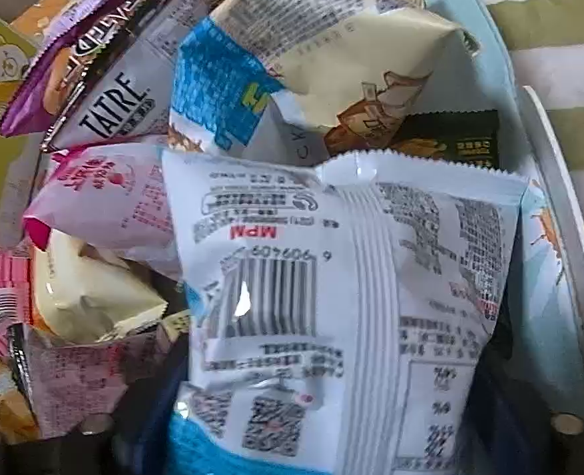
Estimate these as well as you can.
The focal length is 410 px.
> How far back is the cream-and-blue bag at x=314, y=62 relative to the barcode at x=278, y=298, as seen by the camera?
36 mm.
> How far back is the dark green bar wrapper at x=461, y=138 relative to the surface at x=205, y=350, as seen by the camera?
70 mm.
> How far back is the grey pouch lettered TATRE at x=114, y=102 relative to the surface at x=461, y=320, as seen by the camera?
94 mm.
> How far back is the surface at x=60, y=272 relative to the surface at x=337, y=404, as seen by the camera?
105 mm.
> How far back is the surface at x=110, y=34 relative to the surface at x=15, y=448, as seen by the camera?
112 mm.
